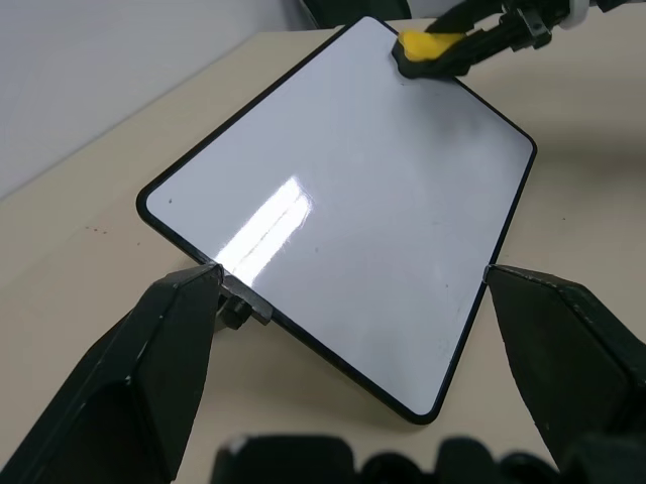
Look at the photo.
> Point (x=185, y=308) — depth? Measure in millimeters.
Estimated at 76 mm.
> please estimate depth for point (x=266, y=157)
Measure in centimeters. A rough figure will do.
Approximately 23 cm.
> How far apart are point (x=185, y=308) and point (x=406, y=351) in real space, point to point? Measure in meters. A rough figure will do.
Around 0.16 m, point to point.
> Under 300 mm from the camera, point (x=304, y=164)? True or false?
true
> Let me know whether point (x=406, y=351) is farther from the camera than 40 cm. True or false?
false
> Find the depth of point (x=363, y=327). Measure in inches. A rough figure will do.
I'd say 8 in.
